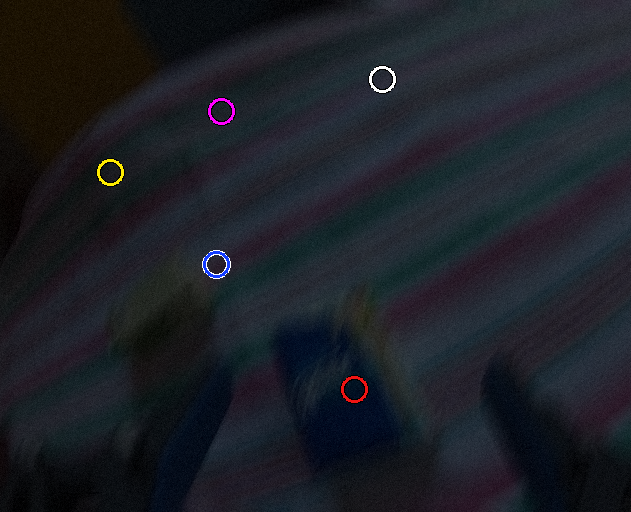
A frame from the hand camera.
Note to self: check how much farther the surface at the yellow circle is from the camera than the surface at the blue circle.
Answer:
roughly 2.1 inches
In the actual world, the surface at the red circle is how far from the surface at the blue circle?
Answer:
roughly 5.3 inches
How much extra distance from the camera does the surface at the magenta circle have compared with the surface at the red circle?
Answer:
roughly 6.2 inches
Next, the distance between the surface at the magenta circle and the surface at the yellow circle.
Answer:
roughly 4.6 inches
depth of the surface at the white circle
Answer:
roughly 10.8 inches
